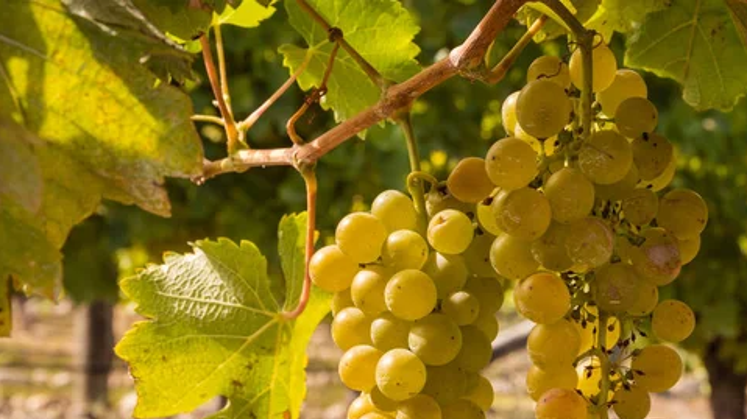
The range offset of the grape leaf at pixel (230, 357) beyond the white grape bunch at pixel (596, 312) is 8.4 cm.
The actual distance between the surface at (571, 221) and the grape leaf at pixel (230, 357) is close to 16.5 cm.
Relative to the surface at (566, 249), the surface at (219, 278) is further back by 10.9 cm.
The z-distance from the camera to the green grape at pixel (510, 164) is 44.7 cm.
